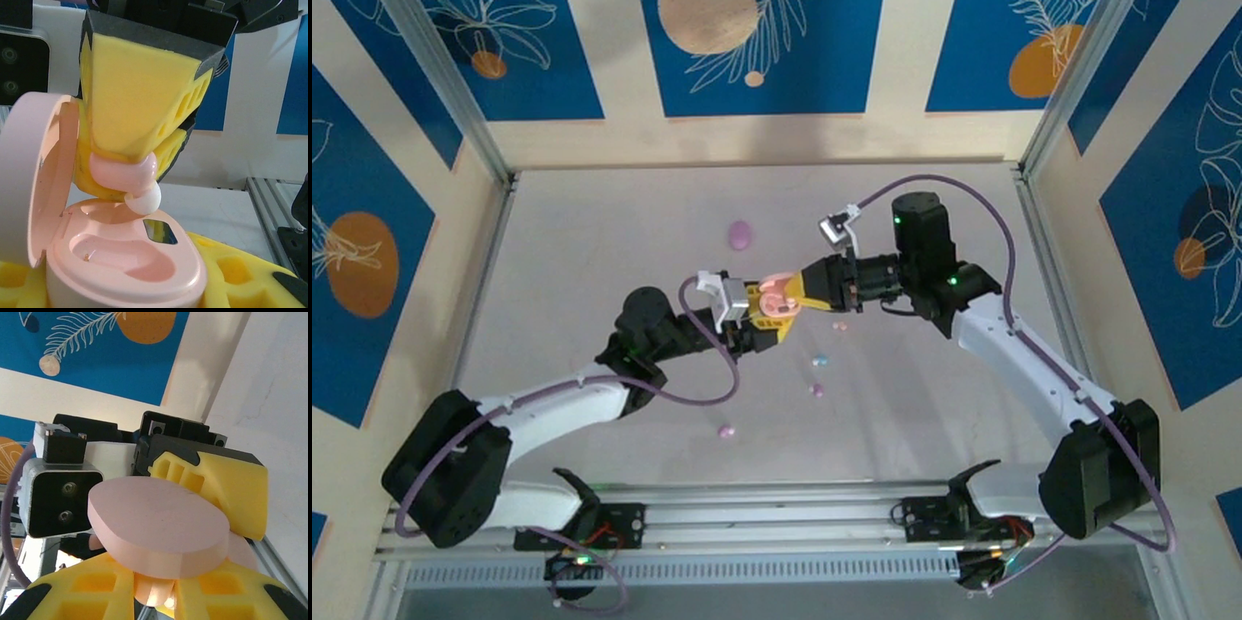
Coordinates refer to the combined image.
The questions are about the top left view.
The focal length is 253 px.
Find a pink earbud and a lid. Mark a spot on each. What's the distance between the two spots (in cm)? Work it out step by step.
Pink earbud: at (124, 176), depth ≈ 7.2 cm
Lid: at (24, 186), depth ≈ 5.4 cm
Offset across the image ≈ 2.2 cm
Depth offset = 7.2 - 5.4 = 1.8 cm
Total distance = sqrt(offset across the image^2 + depth offset^2) = sqrt(2.2^2 + 1.8^2) = 2.8 cm
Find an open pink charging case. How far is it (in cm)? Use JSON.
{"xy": [127, 256], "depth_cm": 6.9}
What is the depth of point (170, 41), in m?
0.087
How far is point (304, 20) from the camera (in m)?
0.517
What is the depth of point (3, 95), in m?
0.139
